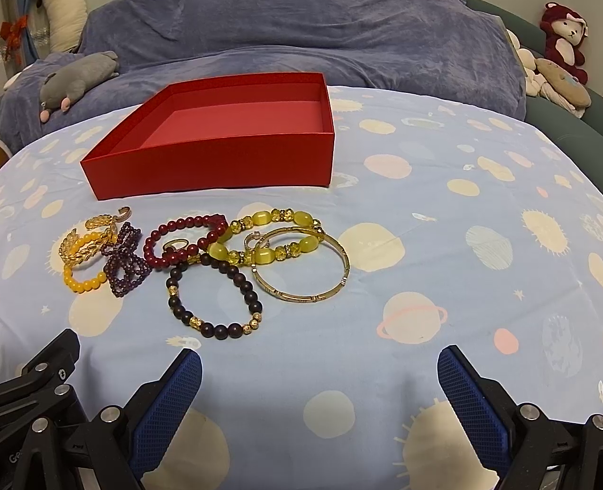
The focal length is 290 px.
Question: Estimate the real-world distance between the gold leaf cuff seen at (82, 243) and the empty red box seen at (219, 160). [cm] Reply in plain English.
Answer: As the crow flies, the gold leaf cuff seen at (82, 243) to the empty red box seen at (219, 160) is 14.3 cm.

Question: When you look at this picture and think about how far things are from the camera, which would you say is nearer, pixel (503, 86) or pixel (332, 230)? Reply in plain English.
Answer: In this photo, of pixel (503, 86) and pixel (332, 230), the one closer to the camera is pixel (332, 230).

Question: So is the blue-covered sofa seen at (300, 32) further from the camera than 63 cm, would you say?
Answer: yes

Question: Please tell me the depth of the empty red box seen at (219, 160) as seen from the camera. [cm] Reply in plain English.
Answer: Seen from the camera, the empty red box seen at (219, 160) lies at a depth of 22.9 cm.

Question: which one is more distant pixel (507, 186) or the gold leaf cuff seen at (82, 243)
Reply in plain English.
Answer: Between the gold leaf cuff seen at (82, 243) and pixel (507, 186), the one that lies farther from the camera is pixel (507, 186).

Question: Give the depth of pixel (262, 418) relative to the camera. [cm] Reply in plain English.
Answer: From the viewpoint of this photo, pixel (262, 418) is 12.1 cm away.

